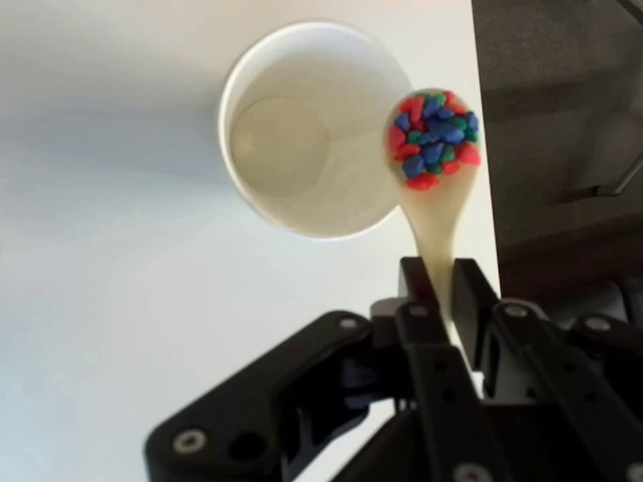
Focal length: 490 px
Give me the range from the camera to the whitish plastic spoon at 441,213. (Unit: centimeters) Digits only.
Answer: 16.5
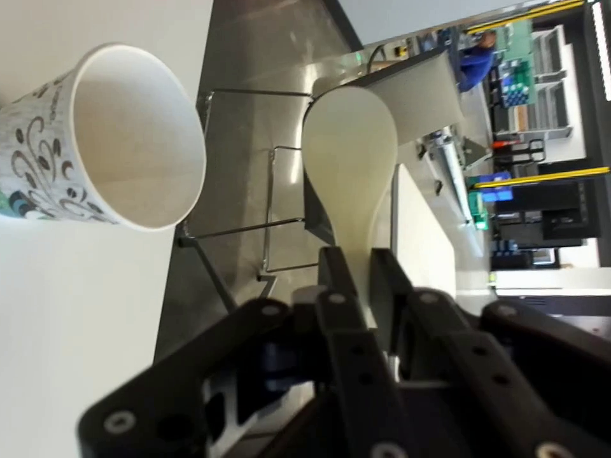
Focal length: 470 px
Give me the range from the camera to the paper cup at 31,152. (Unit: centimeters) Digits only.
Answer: 19.9
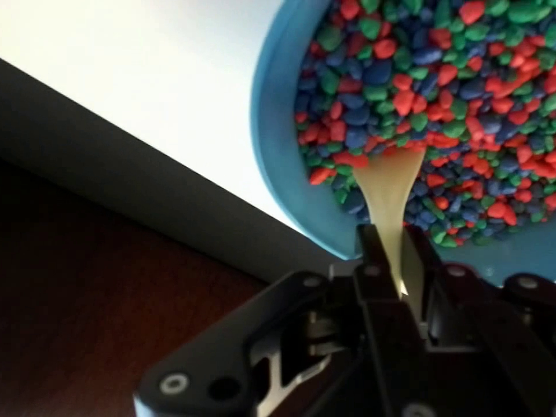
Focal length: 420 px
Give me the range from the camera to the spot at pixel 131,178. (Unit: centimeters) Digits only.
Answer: 64.8
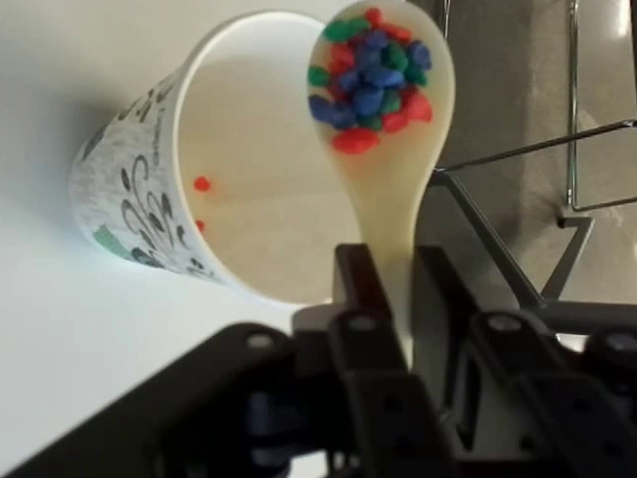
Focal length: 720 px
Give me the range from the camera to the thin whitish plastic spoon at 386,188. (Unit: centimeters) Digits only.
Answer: 17.1
